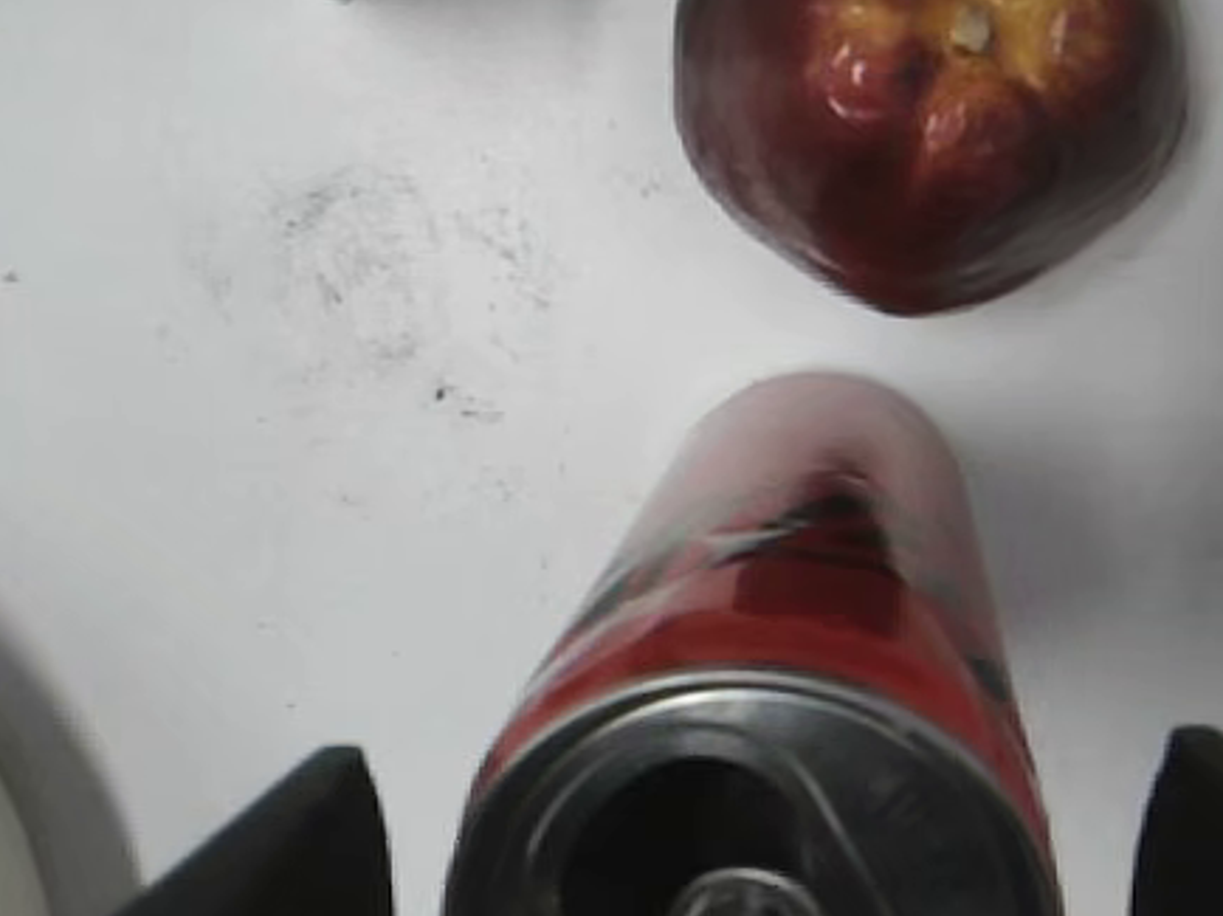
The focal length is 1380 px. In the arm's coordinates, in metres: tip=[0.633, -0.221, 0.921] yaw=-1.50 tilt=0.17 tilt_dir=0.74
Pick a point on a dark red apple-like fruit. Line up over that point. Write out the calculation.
Dark red apple-like fruit: pixel (931, 94)
Going straight down, the gripper lands at: (767, 853)
Error right in the image ≈ 0.014 m
Error up in the image ≈ 0.064 m
Image right, in the arm's axes = (cos(yaw), sin(yaw)) = (cos(-1.50), sin(-1.50)) = (0.071, -0.997)
Image up, in the arm's axes = (-sin(yaw), cos(yaw)) = (0.997, 0.071)
Move = error right × image right + error up × image up = 0.014 × (0.071, -0.997) + 0.064 × (0.997, 0.071) = (0.065, -0.009) m
New position = tip + move = (0.633, -0.221) + (0.065, -0.009) = (0.698, -0.230) m
Distance to move = √(0.065² + (-0.009)²) = 0.066 m
Already lined up (within 0.02 m)? 0.066 ≥ 0.02, so no
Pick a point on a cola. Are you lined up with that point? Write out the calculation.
Cola: pixel (762, 911)
Going straight down, the gripper lands at: (767, 853)
Error right in the image ≈ 0.000 m
Error up in the image ≈ -0.003 m
Image right, in the arm's axes = (cos(yaw), sin(yaw)) = (cos(-1.50), sin(-1.50)) = (0.071, -0.997)
Image up, in the arm's axes = (-sin(yaw), cos(yaw)) = (0.997, 0.071)
Move = error right × image right + error up × image up = 0.000 × (0.071, -0.997) + (-0.003) × (0.997, 0.071) = (-0.003, 0.000) m
New position = tip + move = (0.633, -0.221) + (-0.003, 0.000) = (0.630, -0.221) m
Distance to move = √((-0.003)² + 0.000²) = 0.003 m
Lined up (within 0.02 m)? 0.003 < 0.02, so yes
